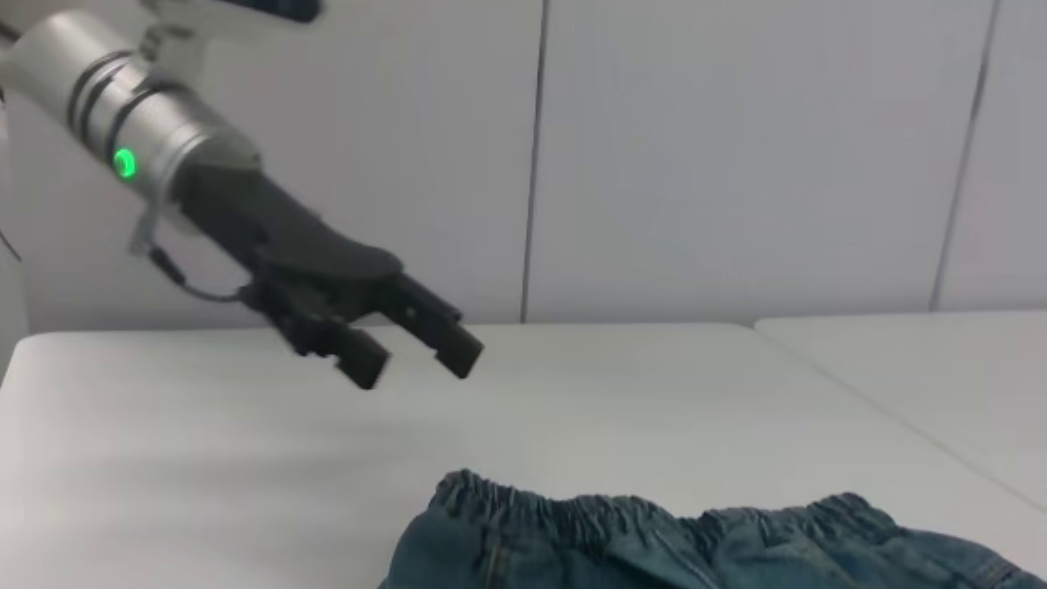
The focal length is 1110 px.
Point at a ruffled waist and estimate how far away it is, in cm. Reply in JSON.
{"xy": [641, 521], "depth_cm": 54.5}
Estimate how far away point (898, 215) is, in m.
0.956
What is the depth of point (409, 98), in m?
0.837
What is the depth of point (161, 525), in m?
0.567
